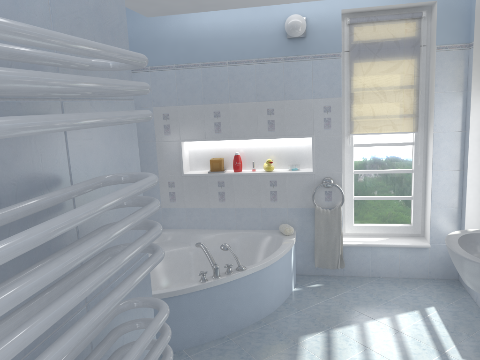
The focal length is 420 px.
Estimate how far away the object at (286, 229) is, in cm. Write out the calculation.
Edges: (279, 229), (294, 229)
True size ≈ 14.2 cm
Size in pixels = 294 - 279 = 15 px
Distance = focal length · true size / size in pixels = 420 · 14.2 / 15 = 397.6 cm
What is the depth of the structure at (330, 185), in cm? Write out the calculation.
Edges: (312, 195), (344, 195)
True size ≈ 29.4 cm
Size in pixels = 344 - 312 = 32 px
Distance = focal length · true size / size in pixels = 420 · 29.4 / 32 = 385.9 cm
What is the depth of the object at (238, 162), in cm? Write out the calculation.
Edges: (236, 152), (238, 172)
True size ≈ 19.2 cm
Size in pixels = √((238 - 236)² + (172 - 152)²) = 20 px
Distance = focal length · true size / size in pixels = 420 · 19.2 / 20 = 403.2 cm
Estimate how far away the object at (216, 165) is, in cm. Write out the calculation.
Edges: (223, 158), (209, 172)
True size ≈ 20.2 cm
Size in pixels = √((223 - 209)² + (172 - 158)²) = 20 px
Distance = focal length · true size / size in pixels = 420 · 20.2 / 20 = 424.2 cm
